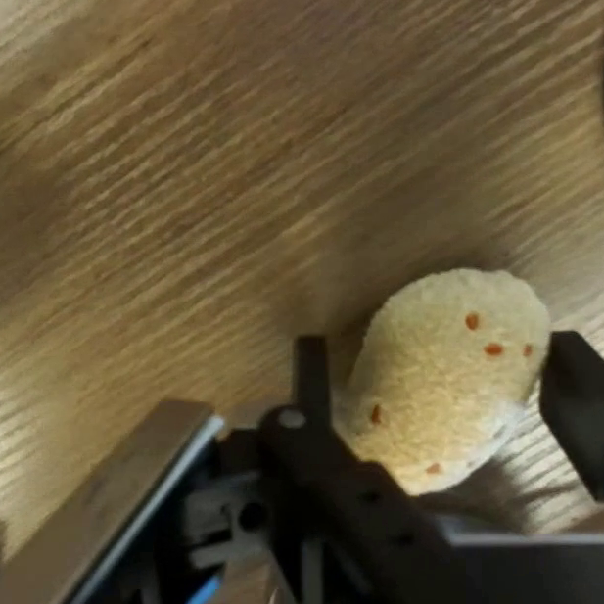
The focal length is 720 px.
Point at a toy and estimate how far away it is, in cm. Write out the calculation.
Location: (444, 376)
Opposite edges: (362, 348), (525, 407)
Size in pixels = √((525 - 362)² + (407 - 348)²) = 173 px
Physical size ≈ 3.7 cm
Distance from the camera = focal length × physical size / size in pixels = 720 × 3.7 / 173 = 15.4 cm
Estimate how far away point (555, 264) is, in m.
0.176
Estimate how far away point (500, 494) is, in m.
0.205
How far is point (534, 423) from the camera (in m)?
0.196
